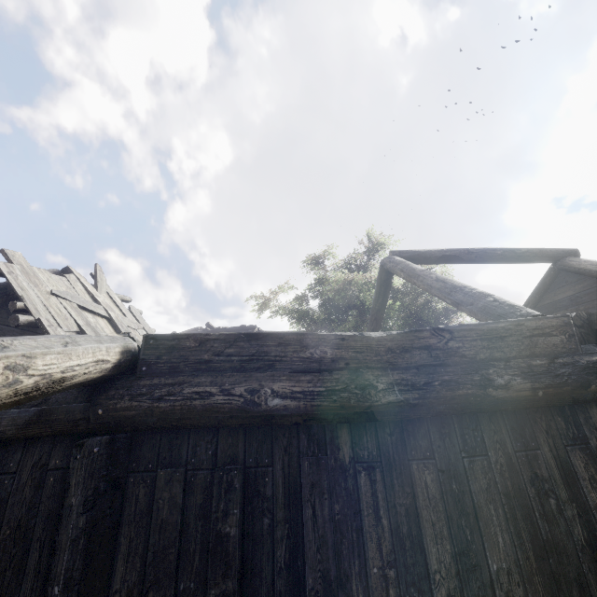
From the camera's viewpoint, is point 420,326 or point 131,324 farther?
point 420,326

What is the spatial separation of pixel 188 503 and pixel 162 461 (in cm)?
40

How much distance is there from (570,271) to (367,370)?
853 cm

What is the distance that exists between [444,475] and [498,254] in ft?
25.3

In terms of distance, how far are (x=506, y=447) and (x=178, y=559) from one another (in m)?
2.87

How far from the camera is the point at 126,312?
8.73m

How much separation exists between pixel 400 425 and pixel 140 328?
26.4 feet

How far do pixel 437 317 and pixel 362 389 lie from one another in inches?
621

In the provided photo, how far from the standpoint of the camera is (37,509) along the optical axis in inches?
92.6

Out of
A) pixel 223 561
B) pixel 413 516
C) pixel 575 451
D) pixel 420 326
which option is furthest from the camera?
pixel 420 326

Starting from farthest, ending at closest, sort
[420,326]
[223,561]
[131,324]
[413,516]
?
1. [420,326]
2. [131,324]
3. [413,516]
4. [223,561]

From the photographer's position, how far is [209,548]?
2.32 meters

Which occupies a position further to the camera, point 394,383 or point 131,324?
point 131,324

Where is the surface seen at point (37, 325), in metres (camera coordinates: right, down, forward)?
(-4.96, 0.51, 5.68)

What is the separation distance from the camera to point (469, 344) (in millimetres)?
2939

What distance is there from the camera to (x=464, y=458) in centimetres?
261

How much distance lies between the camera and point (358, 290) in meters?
13.0

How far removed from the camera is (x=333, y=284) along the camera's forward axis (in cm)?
1241

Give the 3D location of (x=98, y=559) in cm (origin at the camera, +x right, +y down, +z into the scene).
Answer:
(-148, 193, 221)

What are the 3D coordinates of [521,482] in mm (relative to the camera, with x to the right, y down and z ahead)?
(1905, 1571, 2545)

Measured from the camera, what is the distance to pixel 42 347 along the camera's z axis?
184 cm

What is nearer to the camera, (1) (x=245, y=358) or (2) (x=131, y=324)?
(1) (x=245, y=358)

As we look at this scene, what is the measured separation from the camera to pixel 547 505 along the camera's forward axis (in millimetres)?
2482
